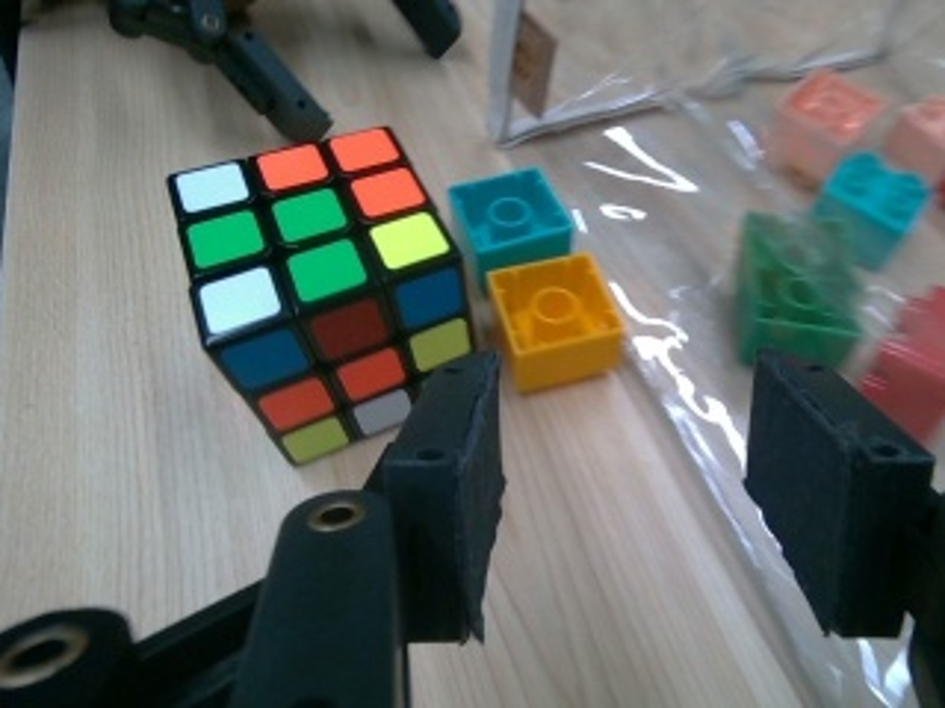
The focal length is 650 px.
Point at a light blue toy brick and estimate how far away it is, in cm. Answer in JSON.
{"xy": [509, 213], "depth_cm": 20.7}
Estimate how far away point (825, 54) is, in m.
0.305
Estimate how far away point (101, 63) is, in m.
0.278
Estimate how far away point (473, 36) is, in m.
0.306
